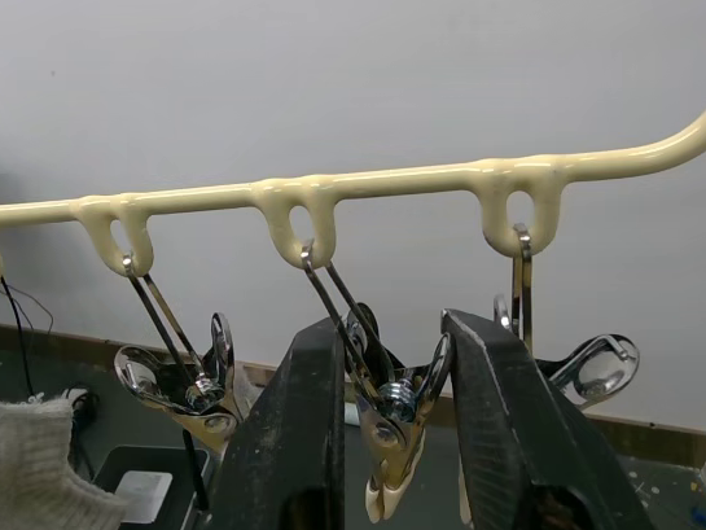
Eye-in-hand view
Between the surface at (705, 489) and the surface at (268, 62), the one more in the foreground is the surface at (268, 62).
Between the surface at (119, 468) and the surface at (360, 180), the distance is 1.080 m.
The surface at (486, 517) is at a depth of 0.073 m.
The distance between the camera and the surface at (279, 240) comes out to 0.138 m.
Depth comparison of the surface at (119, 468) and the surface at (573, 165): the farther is the surface at (119, 468).
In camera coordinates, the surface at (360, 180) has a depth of 0.132 m.
